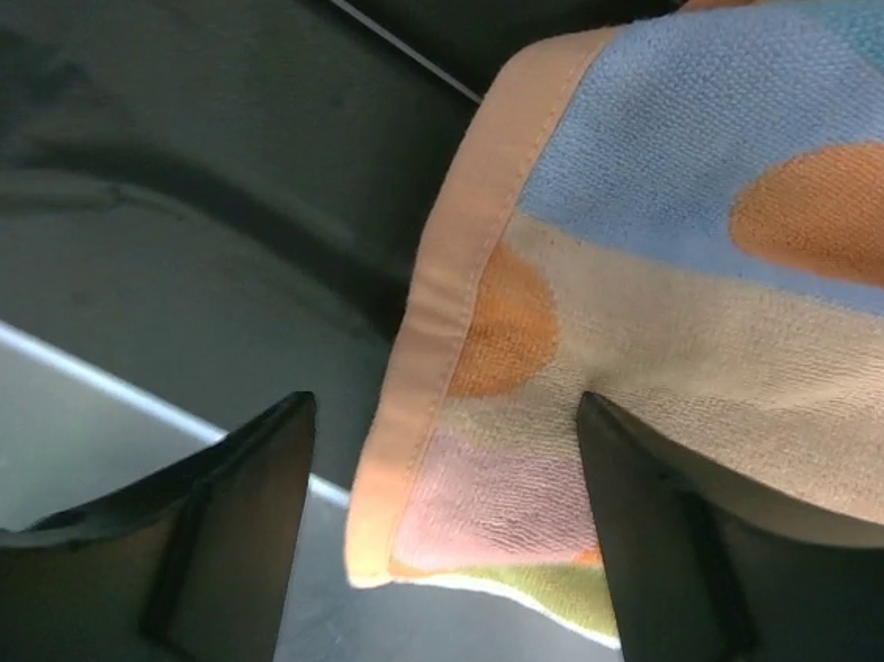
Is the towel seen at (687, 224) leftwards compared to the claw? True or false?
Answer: False.
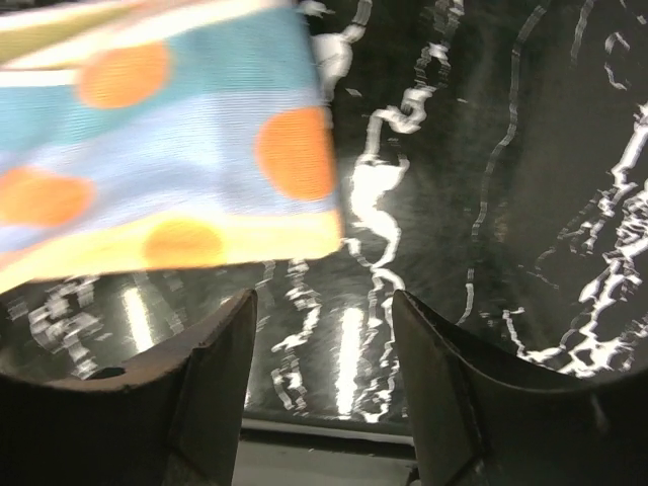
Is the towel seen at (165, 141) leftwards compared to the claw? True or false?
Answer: True.
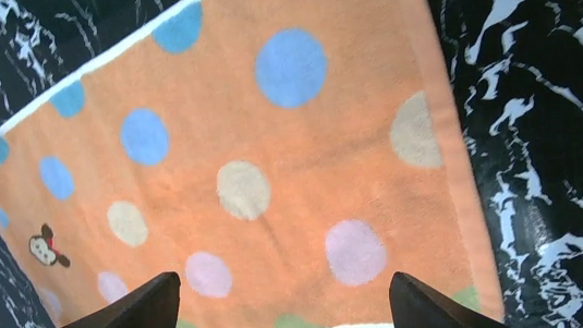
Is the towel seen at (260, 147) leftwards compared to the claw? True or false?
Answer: True.
